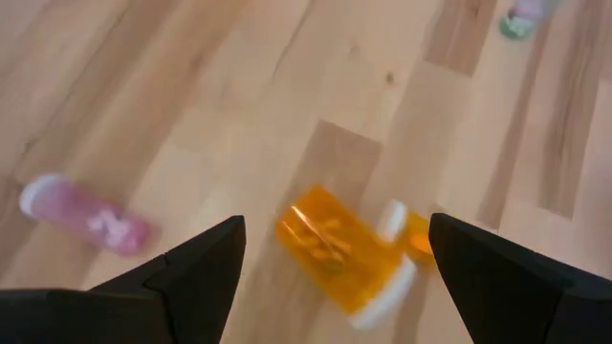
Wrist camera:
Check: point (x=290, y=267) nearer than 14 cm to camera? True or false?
False.

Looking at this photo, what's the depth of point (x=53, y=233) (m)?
0.187 m.

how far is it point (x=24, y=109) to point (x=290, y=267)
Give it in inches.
8.1 in.

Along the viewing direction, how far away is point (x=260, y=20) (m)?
0.232 m.

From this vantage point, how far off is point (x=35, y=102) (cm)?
20.8 cm.

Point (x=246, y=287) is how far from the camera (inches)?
7.2 in.

